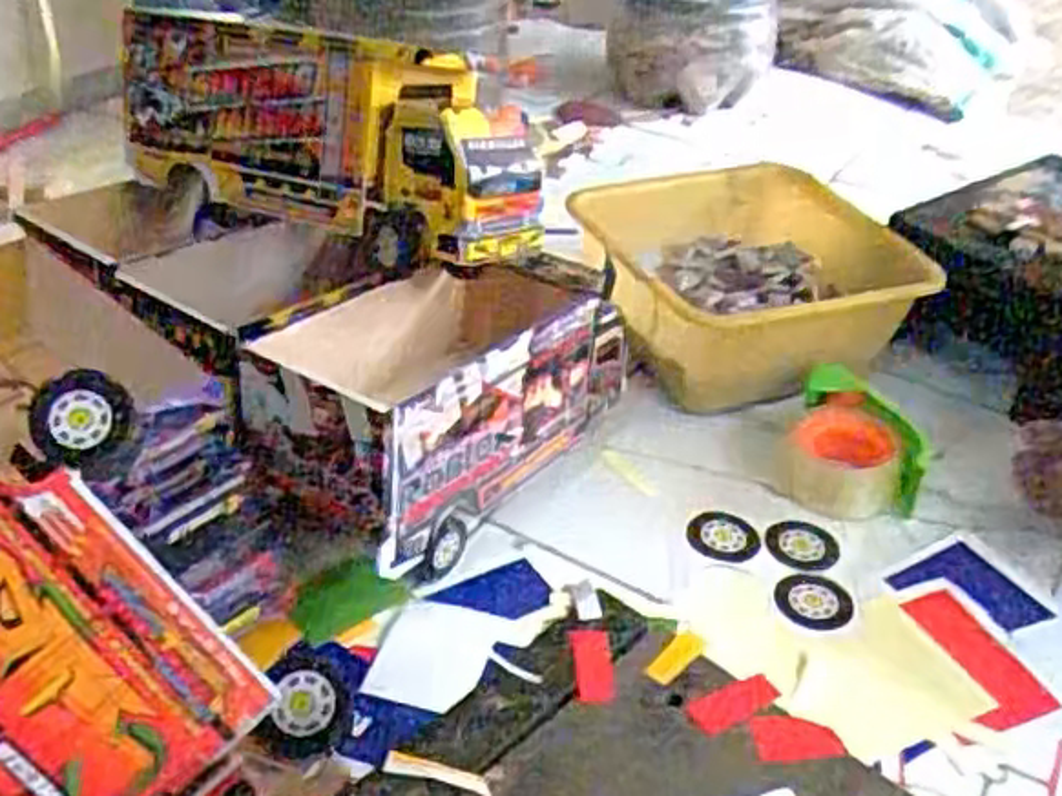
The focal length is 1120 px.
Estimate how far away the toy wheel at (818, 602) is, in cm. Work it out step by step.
Edge pixels: (774, 602), (853, 602)
True span: about 6.0 cm
Apparent span = 853 - 774 = 79 px
Distance from the camera = focal length * true span / apparent span = 1120 * 6.0 / 79 = 85.1 cm
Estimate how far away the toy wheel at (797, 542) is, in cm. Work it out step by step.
Edge pixels: (764, 537), (840, 553)
True span: about 6.2 cm
Apparent span = sqrt((840 - 764)^2 + (553 - 537)^2) = 78 px
Distance from the camera = focal length * true span / apparent span = 1120 * 6.2 / 78 = 89.0 cm
